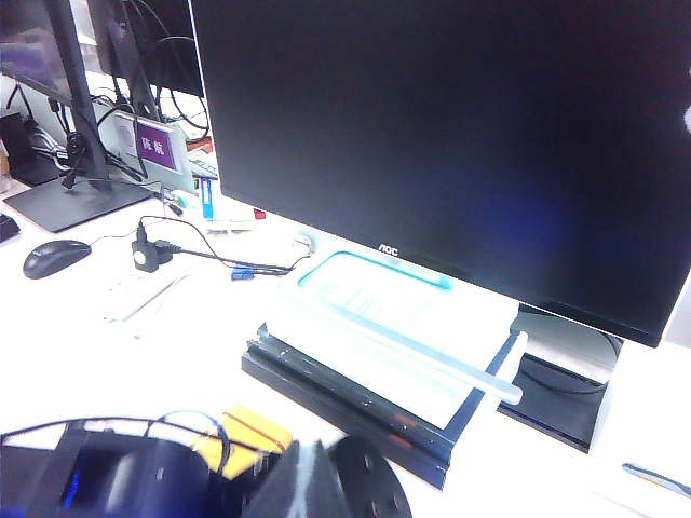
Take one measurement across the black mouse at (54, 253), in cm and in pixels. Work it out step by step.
Actual size ≈ 5.0 cm
Endpoints: (49, 242), (61, 269)
Size in the image = √((61 − 49)² + (269 − 242)²) = 30 px
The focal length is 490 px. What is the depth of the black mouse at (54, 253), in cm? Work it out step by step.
Depth = focal length × actual size / size in the image = 490 × 5.0 / 30 = 81.7 cm
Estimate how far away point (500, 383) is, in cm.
49.8
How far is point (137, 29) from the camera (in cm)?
101.2
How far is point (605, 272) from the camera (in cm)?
41.2
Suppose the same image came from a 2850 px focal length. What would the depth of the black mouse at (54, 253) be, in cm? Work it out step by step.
Depth = focal length × actual size / size in the image = 2850 × 5.0 / 30 = 475.0 cm
